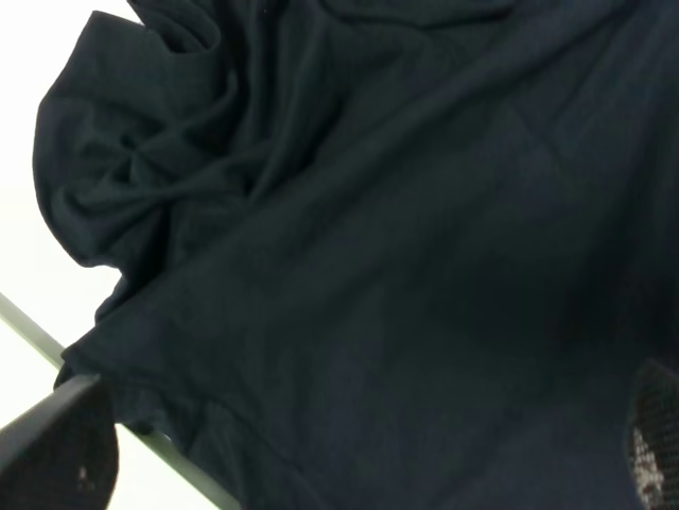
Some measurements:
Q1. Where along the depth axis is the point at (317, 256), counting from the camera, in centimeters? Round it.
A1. Approx. 33 centimeters.

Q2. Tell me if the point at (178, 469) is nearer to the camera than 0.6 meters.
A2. Yes.

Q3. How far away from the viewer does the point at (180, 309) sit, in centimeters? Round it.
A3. Approx. 32 centimeters.

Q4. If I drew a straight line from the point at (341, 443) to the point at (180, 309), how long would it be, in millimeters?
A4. Approx. 106 millimeters.

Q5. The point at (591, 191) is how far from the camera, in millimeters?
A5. Approx. 338 millimeters.

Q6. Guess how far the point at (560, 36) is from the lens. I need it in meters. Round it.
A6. Approx. 0.33 meters.

